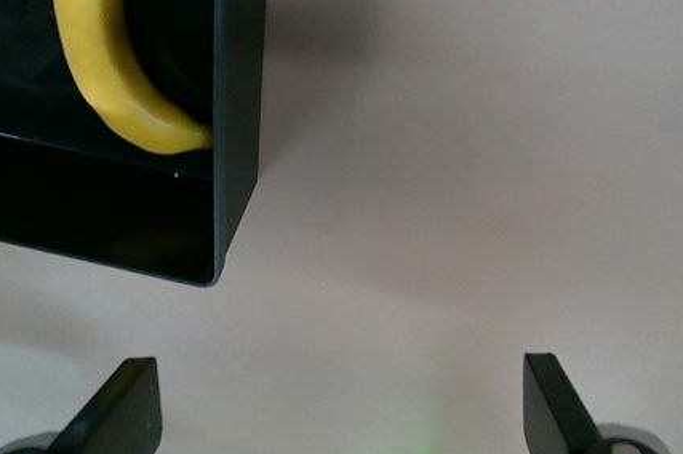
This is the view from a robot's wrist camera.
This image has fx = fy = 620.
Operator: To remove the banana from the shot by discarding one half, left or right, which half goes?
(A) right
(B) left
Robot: (B) left
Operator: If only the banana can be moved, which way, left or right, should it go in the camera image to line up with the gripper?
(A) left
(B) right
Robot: (B) right
